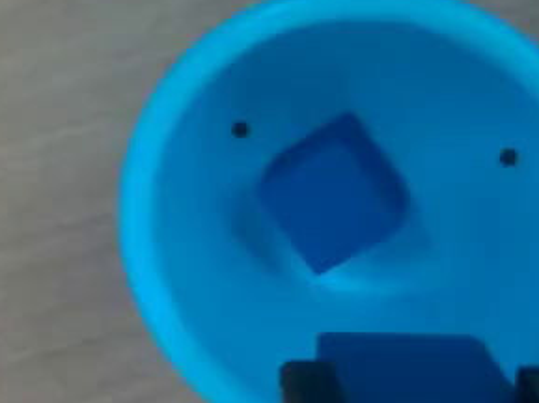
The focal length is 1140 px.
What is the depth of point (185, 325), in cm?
23.7
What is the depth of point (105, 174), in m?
0.311
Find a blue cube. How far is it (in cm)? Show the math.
Position in the image: (332, 191)
Endpoints: (298, 143), (370, 246)
Apparent span = √((370 − 298)² + (246 − 143)²) = 126 px
Actual span ≈ 3.1 cm
Distance from the camera = focal length × actual span ÷ apparent span = 1140 × 3.1 ÷ 126 = 28.0 cm
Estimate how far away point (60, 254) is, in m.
0.318
